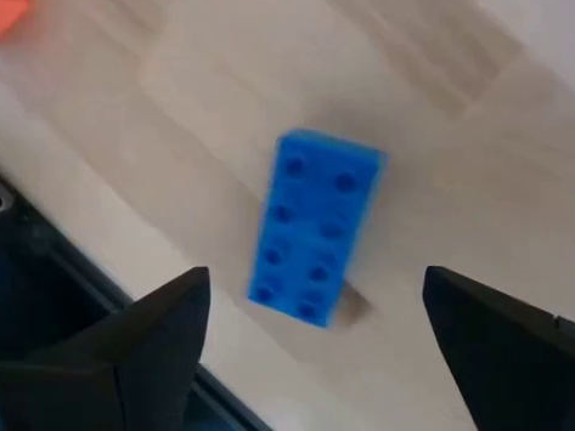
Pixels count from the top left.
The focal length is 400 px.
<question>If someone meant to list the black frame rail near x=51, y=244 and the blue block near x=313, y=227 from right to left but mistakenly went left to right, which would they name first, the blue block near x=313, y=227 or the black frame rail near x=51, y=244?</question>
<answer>The black frame rail</answer>
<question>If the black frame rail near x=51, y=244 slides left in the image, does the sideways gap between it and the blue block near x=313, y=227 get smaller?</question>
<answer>No</answer>
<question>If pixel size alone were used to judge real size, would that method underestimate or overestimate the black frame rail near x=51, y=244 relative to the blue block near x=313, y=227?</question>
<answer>Underestimate</answer>
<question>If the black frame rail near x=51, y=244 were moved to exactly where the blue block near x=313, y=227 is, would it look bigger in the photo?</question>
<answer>Yes</answer>
